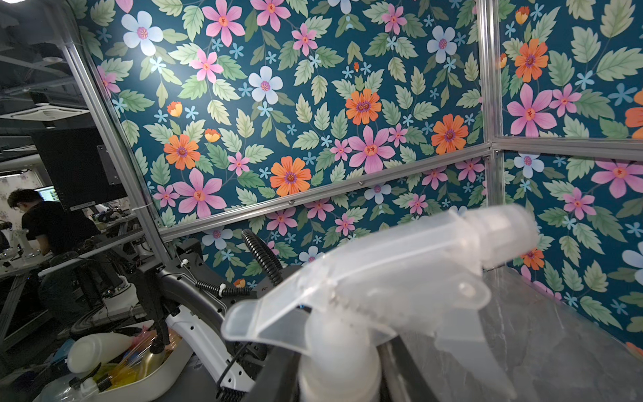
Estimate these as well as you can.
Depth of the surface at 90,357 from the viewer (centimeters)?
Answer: 66.7 centimeters
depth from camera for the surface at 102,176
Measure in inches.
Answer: 28.5 inches
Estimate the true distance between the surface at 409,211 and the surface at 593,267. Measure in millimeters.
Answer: 424 millimeters
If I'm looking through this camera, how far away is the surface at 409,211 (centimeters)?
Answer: 72.5 centimeters
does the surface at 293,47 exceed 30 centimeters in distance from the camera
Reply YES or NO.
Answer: YES
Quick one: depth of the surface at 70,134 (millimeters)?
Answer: 674 millimeters
